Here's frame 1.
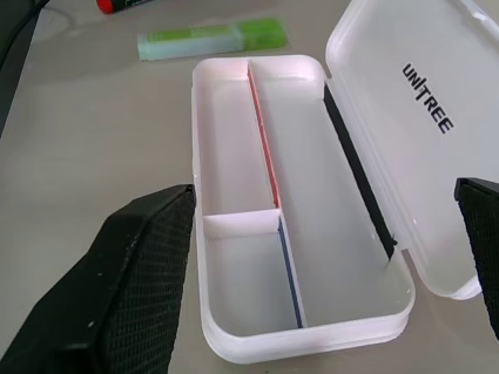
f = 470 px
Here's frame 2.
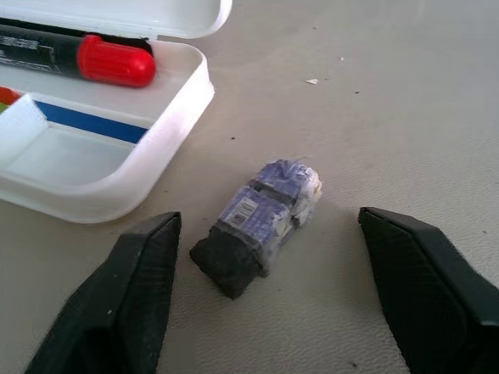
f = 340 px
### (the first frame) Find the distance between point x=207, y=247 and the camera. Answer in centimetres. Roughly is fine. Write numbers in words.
Twenty-two centimetres

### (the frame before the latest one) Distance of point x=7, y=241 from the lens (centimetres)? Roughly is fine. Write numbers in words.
Twenty-three centimetres

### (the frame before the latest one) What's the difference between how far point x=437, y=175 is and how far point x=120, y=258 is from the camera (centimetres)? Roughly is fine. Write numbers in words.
Thirteen centimetres

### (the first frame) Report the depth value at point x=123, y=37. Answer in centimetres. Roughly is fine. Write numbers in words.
Thirty-seven centimetres

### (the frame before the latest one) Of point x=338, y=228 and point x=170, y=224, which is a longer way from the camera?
Point x=338, y=228

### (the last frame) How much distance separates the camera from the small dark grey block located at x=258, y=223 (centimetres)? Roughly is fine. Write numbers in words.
Nine centimetres

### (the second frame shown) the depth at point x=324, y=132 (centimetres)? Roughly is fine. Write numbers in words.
Thirteen centimetres

